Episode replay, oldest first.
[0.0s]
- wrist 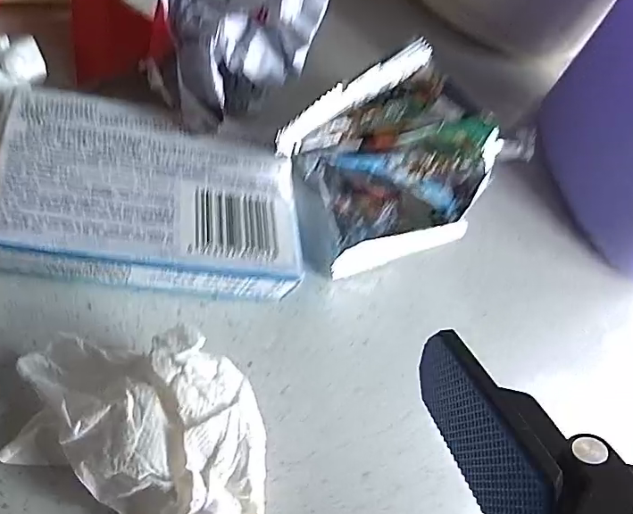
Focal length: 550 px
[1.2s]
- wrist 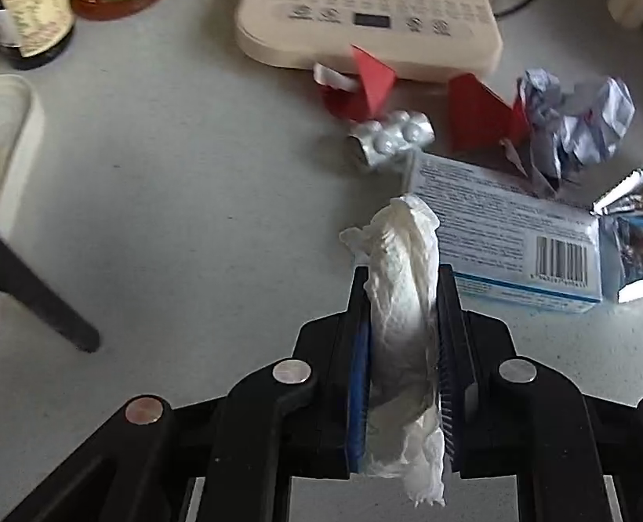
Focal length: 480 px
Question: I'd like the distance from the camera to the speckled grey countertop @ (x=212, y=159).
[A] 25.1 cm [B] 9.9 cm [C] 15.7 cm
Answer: A

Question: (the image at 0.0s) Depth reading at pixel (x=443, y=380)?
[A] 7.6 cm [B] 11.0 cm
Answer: B

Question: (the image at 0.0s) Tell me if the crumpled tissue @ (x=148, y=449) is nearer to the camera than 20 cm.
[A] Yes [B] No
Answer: A

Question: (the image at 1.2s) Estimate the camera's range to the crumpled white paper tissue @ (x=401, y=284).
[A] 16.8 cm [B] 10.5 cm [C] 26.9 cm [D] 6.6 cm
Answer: B

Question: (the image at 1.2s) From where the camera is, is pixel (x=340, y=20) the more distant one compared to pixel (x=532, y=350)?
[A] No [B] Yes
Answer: B

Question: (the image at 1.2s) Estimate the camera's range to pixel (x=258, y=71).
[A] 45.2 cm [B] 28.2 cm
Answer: B

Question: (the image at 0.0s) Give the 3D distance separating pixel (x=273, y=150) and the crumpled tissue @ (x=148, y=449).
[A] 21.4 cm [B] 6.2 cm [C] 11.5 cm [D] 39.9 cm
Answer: C

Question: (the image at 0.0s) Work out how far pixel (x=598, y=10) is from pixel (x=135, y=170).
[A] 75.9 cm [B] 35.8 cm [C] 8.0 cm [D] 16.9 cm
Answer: B

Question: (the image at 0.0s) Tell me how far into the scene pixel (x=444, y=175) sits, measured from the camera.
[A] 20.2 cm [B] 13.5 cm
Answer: A

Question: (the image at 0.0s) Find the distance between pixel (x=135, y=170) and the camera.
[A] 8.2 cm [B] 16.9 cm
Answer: B

